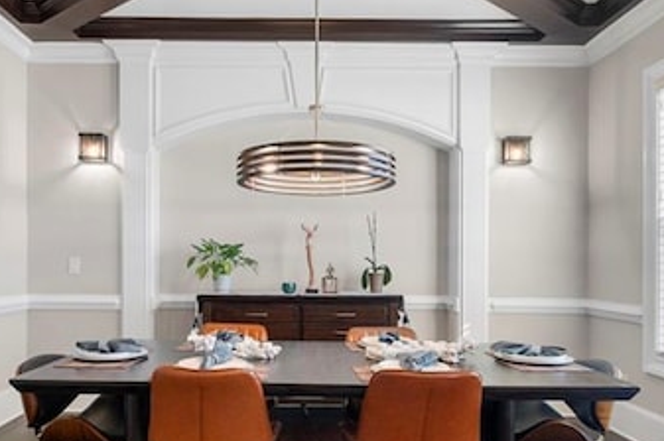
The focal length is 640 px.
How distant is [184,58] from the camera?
16.1 feet

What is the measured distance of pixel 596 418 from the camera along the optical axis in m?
2.81

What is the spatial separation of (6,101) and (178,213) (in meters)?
1.48

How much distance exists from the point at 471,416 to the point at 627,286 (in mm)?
2557

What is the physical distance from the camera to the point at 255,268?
5.09m

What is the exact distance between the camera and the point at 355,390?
2.38 meters

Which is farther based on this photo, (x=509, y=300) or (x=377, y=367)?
(x=509, y=300)

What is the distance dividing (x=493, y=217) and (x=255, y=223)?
189 cm

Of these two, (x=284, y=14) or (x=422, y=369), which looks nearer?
(x=422, y=369)

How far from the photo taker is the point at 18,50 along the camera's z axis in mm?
4712

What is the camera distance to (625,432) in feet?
14.0

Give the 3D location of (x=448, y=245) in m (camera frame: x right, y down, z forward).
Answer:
(0.94, 0.19, 5.11)

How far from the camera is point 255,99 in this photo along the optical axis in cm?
490

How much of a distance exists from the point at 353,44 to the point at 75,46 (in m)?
2.14

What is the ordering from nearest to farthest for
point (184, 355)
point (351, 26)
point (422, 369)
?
point (422, 369) → point (184, 355) → point (351, 26)

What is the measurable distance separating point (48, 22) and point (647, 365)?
460cm

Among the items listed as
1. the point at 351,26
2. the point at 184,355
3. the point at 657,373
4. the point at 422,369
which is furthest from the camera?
the point at 351,26

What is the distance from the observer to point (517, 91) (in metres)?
4.96

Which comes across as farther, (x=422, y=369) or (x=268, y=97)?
(x=268, y=97)

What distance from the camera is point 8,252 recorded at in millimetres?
4627

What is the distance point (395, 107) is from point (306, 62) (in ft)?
2.53

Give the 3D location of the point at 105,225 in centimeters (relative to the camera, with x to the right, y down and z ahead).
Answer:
(-175, 3, 492)

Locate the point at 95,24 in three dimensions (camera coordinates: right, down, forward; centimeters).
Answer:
(-176, -146, 468)
